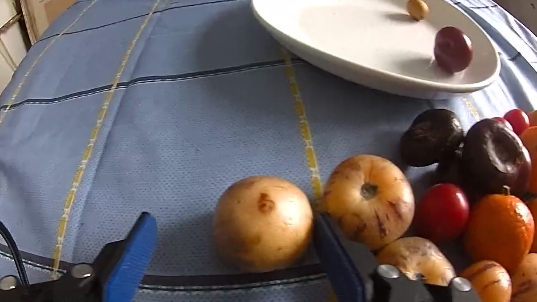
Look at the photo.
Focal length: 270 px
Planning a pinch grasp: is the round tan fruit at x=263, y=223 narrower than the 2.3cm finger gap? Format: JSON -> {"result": false}
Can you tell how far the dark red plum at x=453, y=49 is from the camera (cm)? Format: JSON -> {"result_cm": 15.9}
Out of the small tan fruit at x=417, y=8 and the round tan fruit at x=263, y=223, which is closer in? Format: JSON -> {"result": "round tan fruit"}
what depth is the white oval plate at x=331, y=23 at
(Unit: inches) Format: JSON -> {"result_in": 9.6}
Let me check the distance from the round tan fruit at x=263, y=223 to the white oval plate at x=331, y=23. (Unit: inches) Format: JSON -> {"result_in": 9.0}
